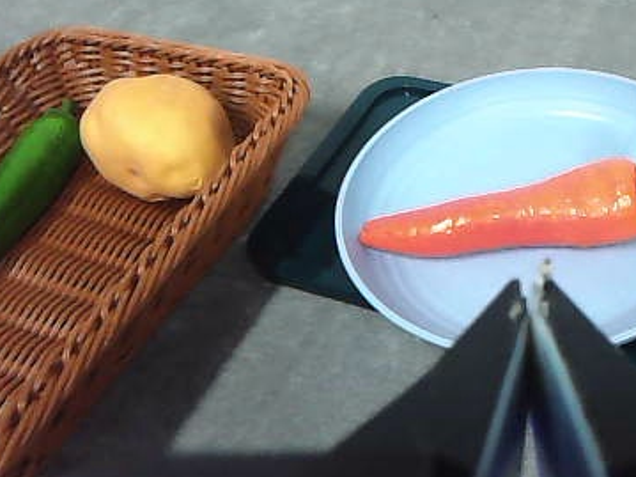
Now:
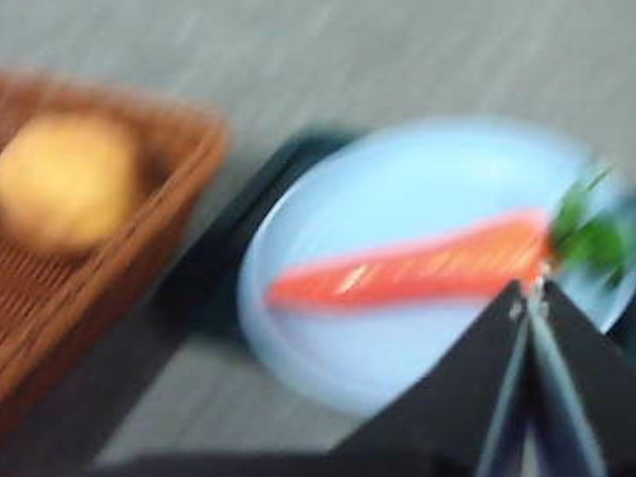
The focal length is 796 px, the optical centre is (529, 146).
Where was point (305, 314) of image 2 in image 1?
[396, 259]
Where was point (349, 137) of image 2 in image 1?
[429, 83]
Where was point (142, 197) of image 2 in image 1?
[229, 148]
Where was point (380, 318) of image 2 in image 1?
[471, 266]
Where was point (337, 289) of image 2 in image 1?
[426, 236]
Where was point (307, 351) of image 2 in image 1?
[400, 301]
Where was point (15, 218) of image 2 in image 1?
[106, 172]
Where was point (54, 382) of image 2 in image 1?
[152, 332]
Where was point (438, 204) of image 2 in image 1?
[524, 150]
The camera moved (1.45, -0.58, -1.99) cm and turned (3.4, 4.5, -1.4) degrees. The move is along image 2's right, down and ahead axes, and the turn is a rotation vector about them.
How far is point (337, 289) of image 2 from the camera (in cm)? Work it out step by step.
In image 1: (426, 236)
Lens distortion: small
With the camera's turn undone = (426, 236) rotated by (-3.4, -4.5, 1.4) degrees = (358, 282)
Parallax in x = 358 - 337 = 21 px
Pixels from centre = 358 - 529 = -171 px
Depth = (focal length * move right - pixels from centre * move ahead) / parallax = (796 * 1.45 - (-171) * (-1.99)) / 21 = (1154.2 - 340.29) / 21 = 813.91 / 21 = 38.8 cm
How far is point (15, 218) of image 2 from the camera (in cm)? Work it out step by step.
In image 1: (106, 172)
Lens distortion: small
With the camera's turn undone = (106, 172) rotated by (-3.4, -4.5, 1.4) degrees = (19, 210)
Parallax in y = 210 - 218 = -8 px, too small to triangulate
Estimated depth ~ 40.2 cm
